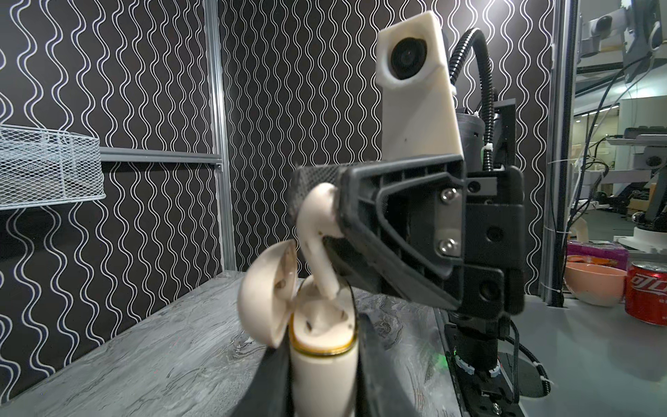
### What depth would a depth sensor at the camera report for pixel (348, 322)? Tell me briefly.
From the lens, pixel (348, 322) is about 7.2 centimeters away.

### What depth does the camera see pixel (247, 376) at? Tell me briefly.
The distance between the lens and pixel (247, 376) is 41.8 centimeters.

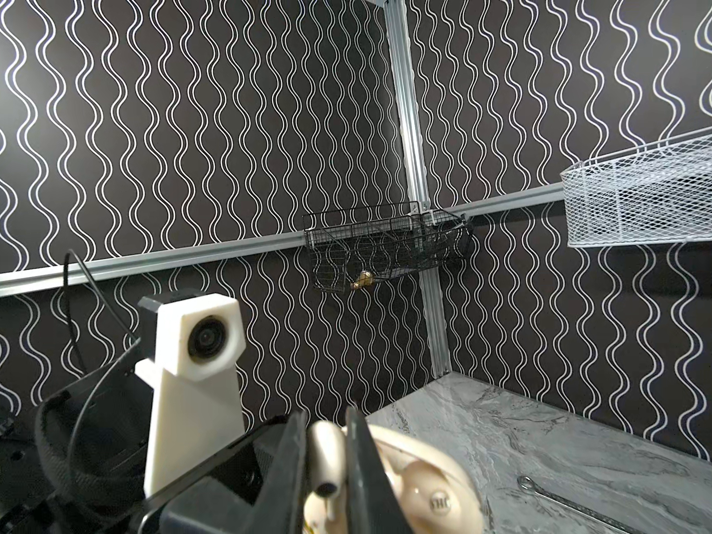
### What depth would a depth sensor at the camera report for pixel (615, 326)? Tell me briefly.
From the lens, pixel (615, 326) is about 57.1 centimeters away.

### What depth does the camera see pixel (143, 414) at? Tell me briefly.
The distance between the lens and pixel (143, 414) is 17.8 centimeters.

